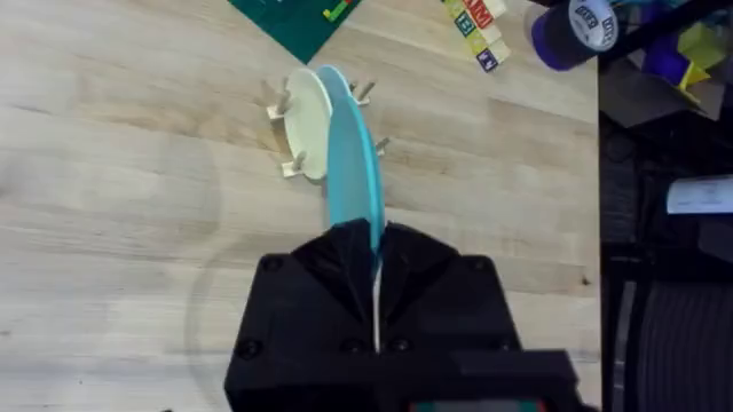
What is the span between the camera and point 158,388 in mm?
414

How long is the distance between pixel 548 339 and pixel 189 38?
59.9cm

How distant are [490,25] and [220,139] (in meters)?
0.395

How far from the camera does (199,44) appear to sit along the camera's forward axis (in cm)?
47.3

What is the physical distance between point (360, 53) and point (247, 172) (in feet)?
0.702

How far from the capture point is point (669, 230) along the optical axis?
6.085 ft

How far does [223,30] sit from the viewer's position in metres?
0.485

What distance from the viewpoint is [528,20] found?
65.5cm

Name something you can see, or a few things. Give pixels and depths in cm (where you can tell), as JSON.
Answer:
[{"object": "dish rack", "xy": [282, 109], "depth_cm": 46.8}, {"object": "turquoise plate", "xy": [347, 155]}, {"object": "cream plate", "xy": [305, 124], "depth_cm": 43.9}]

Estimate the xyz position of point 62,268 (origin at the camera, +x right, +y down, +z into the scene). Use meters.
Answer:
(-0.296, 0.066, 0.400)

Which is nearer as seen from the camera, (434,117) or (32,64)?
(32,64)

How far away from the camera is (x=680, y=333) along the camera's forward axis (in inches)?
38.62

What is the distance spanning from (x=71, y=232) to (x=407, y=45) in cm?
44.9

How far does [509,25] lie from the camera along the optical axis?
2.096 feet

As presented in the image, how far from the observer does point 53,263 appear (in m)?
0.398

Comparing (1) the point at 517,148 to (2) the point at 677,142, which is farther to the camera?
(2) the point at 677,142

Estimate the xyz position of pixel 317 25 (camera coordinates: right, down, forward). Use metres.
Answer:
(-0.067, -0.219, 0.524)

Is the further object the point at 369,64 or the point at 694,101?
the point at 694,101
